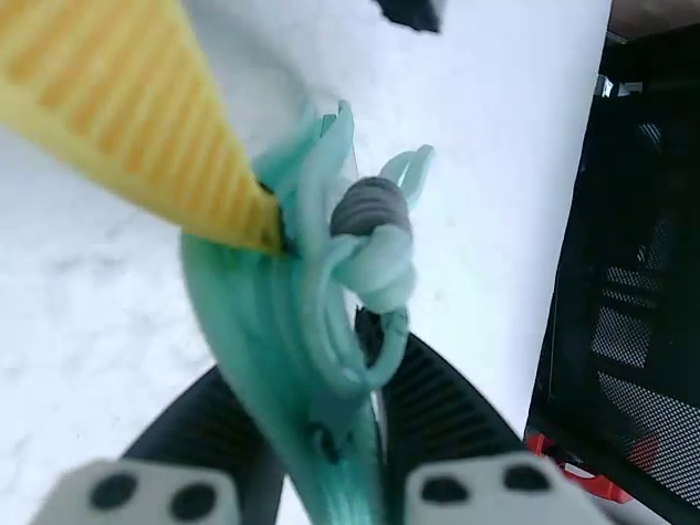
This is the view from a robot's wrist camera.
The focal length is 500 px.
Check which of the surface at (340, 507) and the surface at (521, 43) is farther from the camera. The surface at (521, 43)
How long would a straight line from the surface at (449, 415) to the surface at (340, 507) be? 3.0 cm
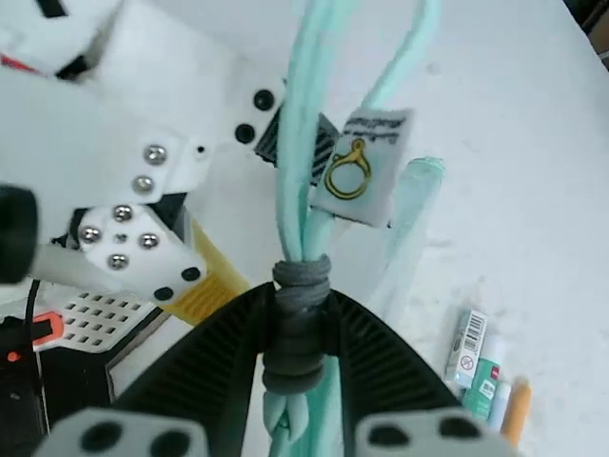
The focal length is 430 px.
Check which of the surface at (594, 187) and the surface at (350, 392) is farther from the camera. The surface at (594, 187)
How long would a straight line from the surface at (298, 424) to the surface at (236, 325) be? 4.5 cm
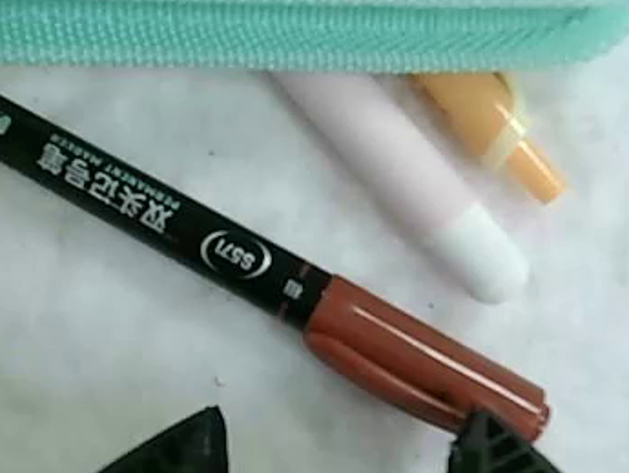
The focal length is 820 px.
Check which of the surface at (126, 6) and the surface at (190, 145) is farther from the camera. The surface at (190, 145)
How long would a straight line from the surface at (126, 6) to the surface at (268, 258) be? 4.2 cm
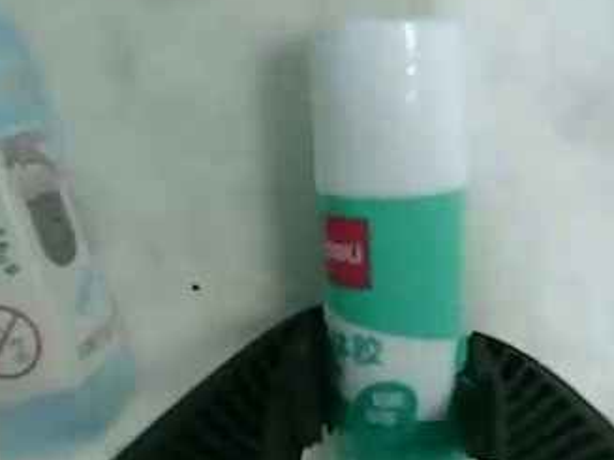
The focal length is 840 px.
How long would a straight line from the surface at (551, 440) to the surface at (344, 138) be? 4.5 cm
